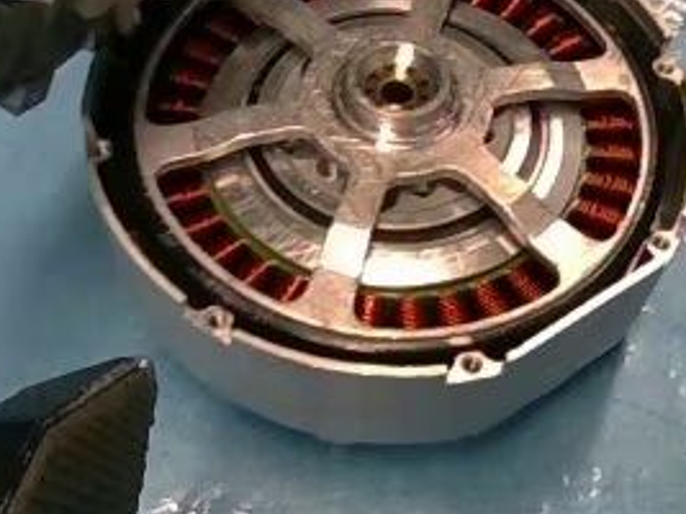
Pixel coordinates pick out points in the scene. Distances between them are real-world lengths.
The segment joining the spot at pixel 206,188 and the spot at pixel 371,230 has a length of 2.5 centimeters.
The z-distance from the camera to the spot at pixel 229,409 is 16.2 centimeters.
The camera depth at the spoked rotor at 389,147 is 15.4 centimeters.
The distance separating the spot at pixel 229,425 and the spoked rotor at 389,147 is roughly 5.1 centimeters.
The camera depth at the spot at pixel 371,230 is 14.6 centimeters.
